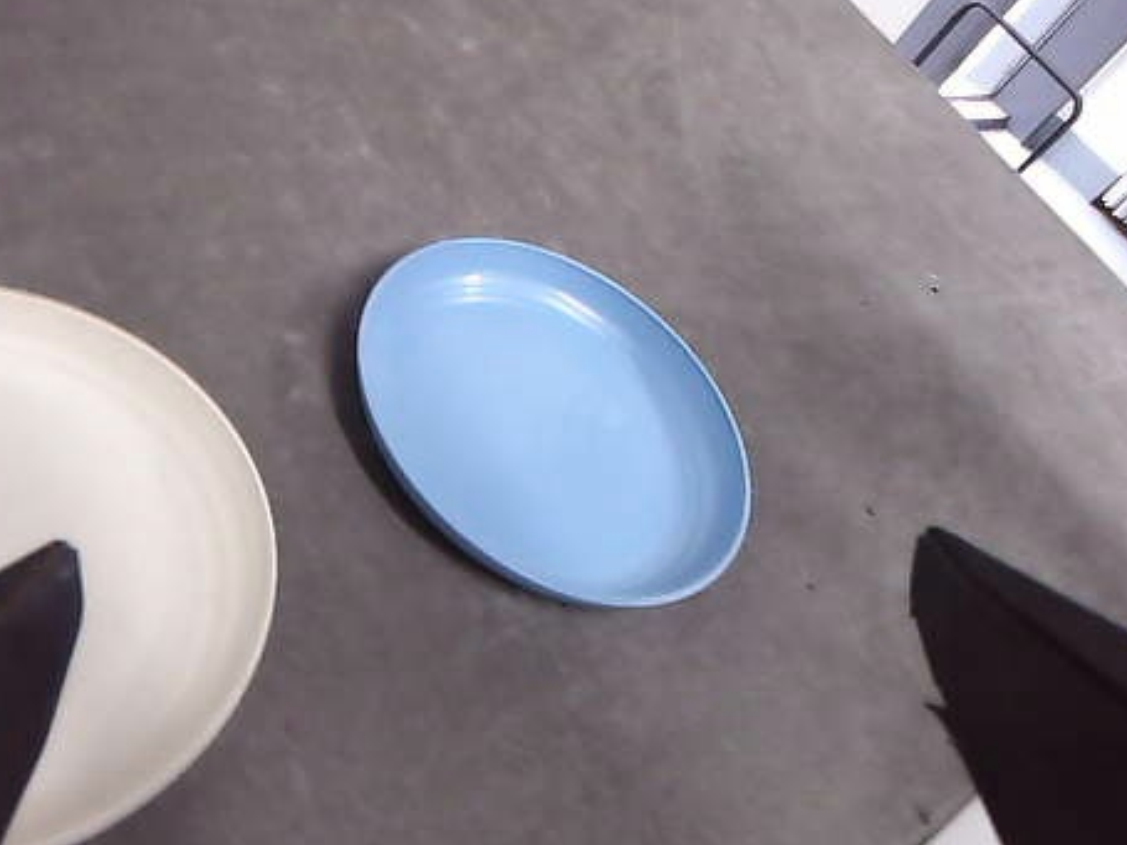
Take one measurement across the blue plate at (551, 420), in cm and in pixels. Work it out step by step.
True size ≈ 19.8 cm
Edge pixels: (369, 289), (731, 561)
Apparent size = √((731 - 369)² + (561 - 289)²) = 453 px
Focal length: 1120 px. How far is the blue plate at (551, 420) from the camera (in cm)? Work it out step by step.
Depth = focal length × true size / apparent size = 1120 × 19.8 / 453 = 49.0 cm
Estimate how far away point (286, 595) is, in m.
0.410
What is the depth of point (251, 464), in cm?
41.2
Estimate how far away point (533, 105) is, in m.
0.723
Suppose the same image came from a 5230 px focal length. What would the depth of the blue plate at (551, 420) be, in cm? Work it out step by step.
Depth = focal length × true size / apparent size = 5230 × 19.8 / 453 = 228.6 cm
